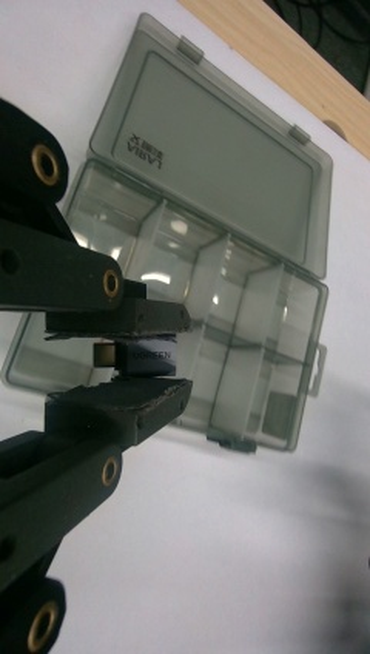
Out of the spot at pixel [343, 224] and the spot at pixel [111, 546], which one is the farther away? spot at pixel [343, 224]
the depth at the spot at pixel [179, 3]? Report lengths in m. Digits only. 0.265
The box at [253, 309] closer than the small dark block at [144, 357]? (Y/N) N
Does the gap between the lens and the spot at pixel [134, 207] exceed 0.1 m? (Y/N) Y
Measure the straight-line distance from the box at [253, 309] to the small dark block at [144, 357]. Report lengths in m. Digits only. 0.176
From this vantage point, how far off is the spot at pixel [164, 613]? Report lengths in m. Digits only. 0.236
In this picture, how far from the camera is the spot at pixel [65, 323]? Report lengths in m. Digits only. 0.078
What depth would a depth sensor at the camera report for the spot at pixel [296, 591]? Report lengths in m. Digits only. 0.287
